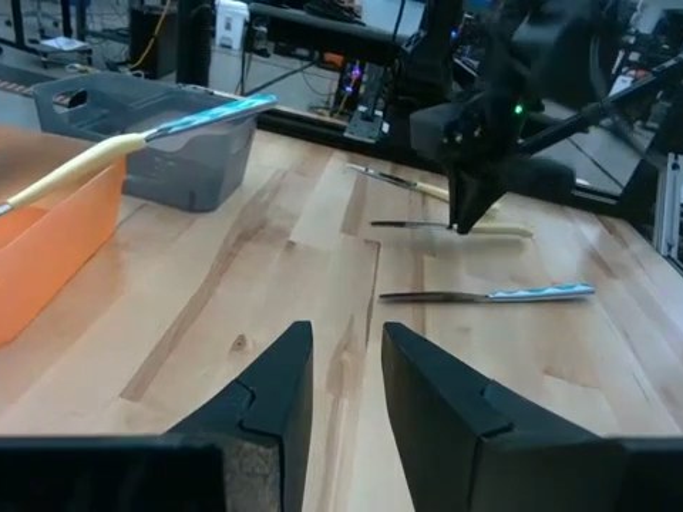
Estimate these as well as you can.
Query: From this vantage point, how far off is the point at <463, 334>? I need it in mm. Roughly is fine.
Result: It's roughly 372 millimeters from the lens.
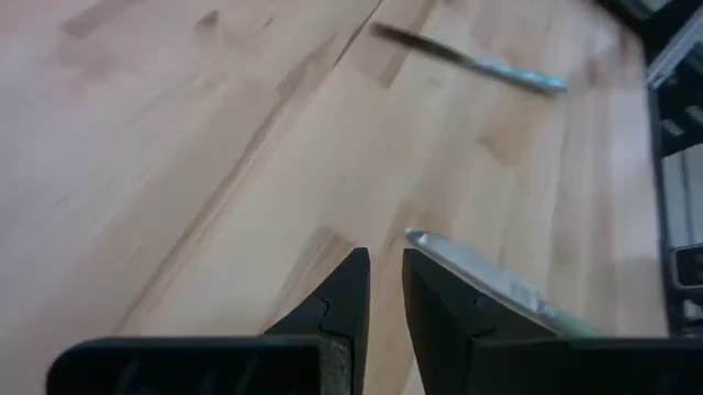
Query: From this vantage point, how far off is the point at <204, 194>? I need it in mm. Roughly is fine.
Result: It's roughly 192 millimeters from the lens.
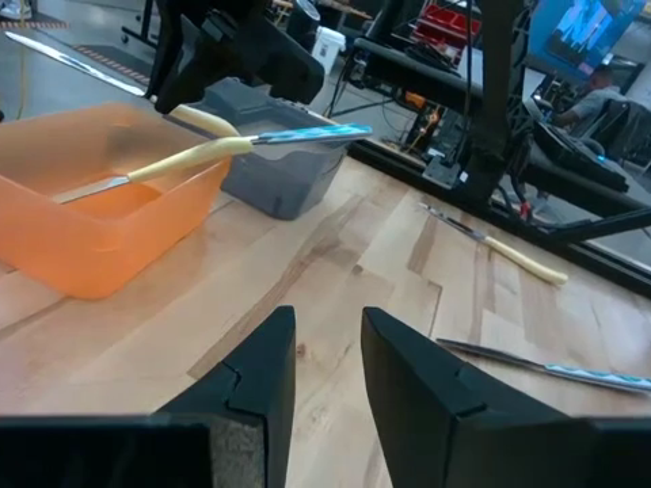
Query: From this vantage point, how far off is the point at <11, 374>? I need it in mm. Roughly is fine.
Result: It's roughly 211 millimeters from the lens.
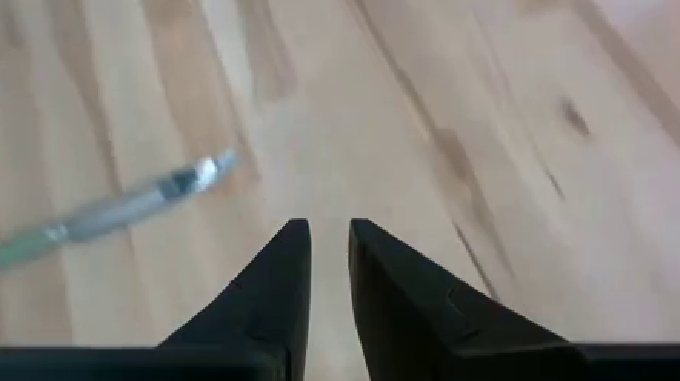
Query: From this vantage point, how far off is the point at <400, 221>? I need it in mm. Roughly is fine.
Result: It's roughly 277 millimeters from the lens.
